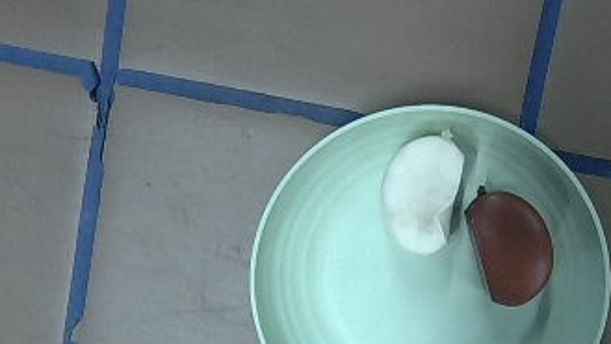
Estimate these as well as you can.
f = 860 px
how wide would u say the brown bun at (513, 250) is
4.0 centimetres

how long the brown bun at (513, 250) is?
6.1 centimetres

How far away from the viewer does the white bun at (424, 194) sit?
45.8 centimetres

